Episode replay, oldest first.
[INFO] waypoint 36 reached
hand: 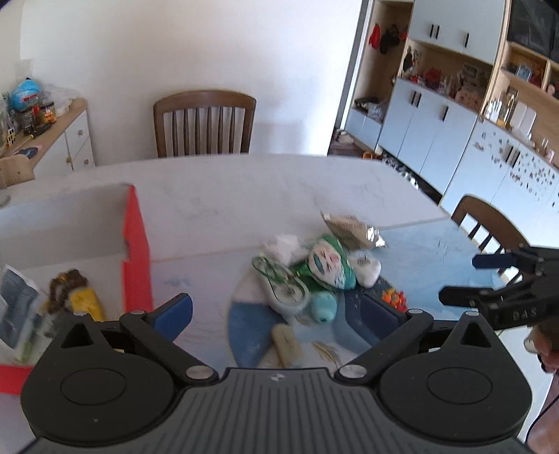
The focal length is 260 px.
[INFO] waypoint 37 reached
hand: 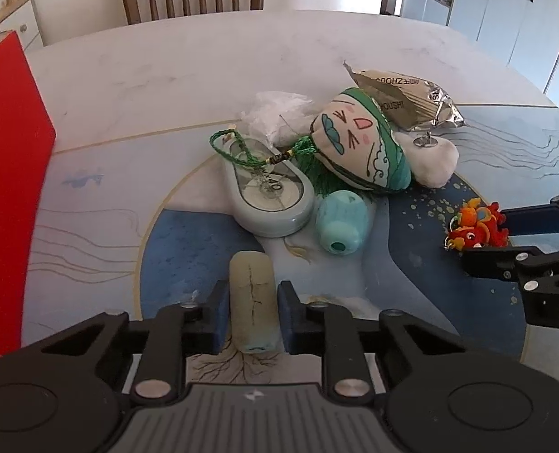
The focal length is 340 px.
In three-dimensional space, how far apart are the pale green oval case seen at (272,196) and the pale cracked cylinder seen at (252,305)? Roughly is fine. Close to 7cm.
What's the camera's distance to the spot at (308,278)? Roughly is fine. The depth is 18cm.
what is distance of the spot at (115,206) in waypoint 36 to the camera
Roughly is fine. Approximately 27cm.
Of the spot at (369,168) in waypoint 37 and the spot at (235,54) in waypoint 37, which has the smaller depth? The spot at (369,168) in waypoint 37 is closer.
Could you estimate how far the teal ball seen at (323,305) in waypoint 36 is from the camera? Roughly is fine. Somewhere near 29cm.
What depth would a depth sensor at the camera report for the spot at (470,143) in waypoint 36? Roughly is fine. About 156cm from the camera.
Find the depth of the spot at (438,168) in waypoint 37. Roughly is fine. Its depth is about 21cm.
